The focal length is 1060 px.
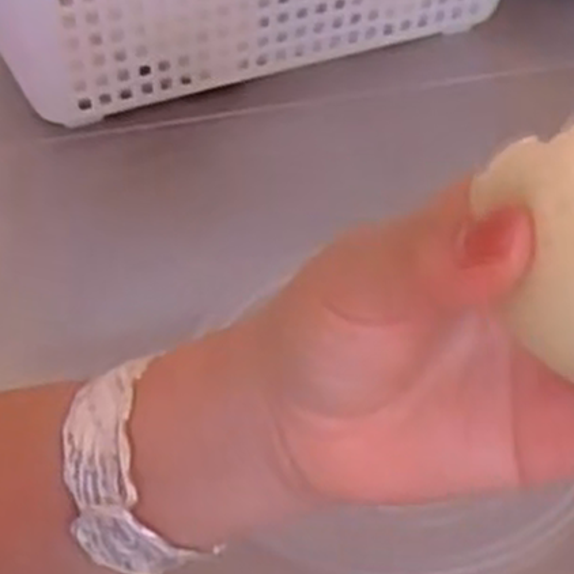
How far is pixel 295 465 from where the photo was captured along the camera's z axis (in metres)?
0.27

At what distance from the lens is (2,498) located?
309 millimetres

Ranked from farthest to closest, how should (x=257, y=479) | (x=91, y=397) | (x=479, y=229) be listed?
(x=91, y=397), (x=257, y=479), (x=479, y=229)

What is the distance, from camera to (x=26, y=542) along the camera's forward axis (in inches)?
12.00

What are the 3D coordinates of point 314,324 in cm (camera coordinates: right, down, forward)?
(0.7, 0.9, 24.8)

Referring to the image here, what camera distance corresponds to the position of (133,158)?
1.913ft

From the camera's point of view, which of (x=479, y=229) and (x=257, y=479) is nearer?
(x=479, y=229)

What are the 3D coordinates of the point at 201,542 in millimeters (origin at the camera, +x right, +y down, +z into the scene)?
(-23, 70, 299)

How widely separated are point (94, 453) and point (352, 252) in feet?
0.35

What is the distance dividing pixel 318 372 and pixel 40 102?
35.8 centimetres

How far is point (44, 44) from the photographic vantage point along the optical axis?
0.53m

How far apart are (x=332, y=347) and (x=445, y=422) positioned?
3.6 cm

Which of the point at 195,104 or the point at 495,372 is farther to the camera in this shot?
the point at 195,104

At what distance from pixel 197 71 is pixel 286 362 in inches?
13.51

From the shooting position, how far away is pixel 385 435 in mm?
261

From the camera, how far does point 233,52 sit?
0.57m

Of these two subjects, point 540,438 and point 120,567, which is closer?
point 540,438

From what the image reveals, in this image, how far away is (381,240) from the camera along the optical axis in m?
0.23

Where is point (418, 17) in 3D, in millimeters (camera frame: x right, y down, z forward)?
(76, -157, 603)

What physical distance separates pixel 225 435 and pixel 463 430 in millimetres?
63

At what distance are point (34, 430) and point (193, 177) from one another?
0.30 meters

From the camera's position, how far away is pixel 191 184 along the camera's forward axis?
1.941 feet

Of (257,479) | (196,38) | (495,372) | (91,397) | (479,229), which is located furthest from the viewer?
(196,38)
